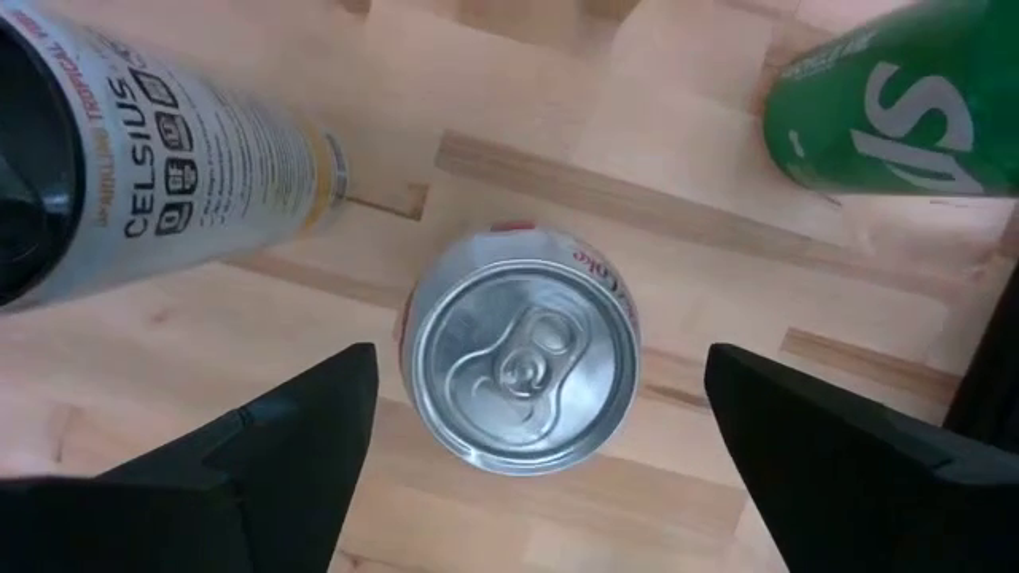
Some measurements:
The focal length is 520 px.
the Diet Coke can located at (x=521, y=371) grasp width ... 0.057 m.
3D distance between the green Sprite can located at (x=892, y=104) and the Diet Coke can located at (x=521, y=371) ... 0.140 m.
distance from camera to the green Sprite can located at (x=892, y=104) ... 0.155 m.
